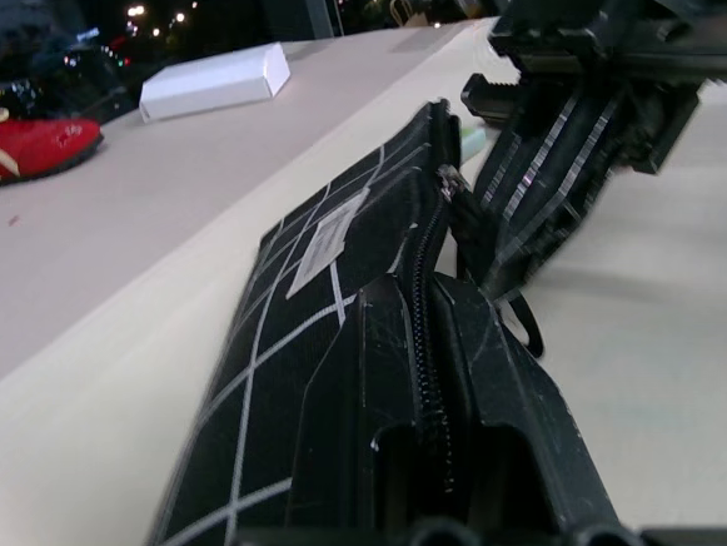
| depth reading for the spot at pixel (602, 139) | 13.0 cm |
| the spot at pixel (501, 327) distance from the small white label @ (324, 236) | 9.5 cm |
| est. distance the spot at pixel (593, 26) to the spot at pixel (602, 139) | 2.9 cm |
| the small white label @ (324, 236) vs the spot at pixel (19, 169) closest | The small white label @ (324, 236) |
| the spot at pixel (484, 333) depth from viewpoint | 7.2 cm |
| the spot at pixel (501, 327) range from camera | 7.5 cm |
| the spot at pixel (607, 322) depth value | 17.7 cm |
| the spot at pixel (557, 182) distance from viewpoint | 12.9 cm |
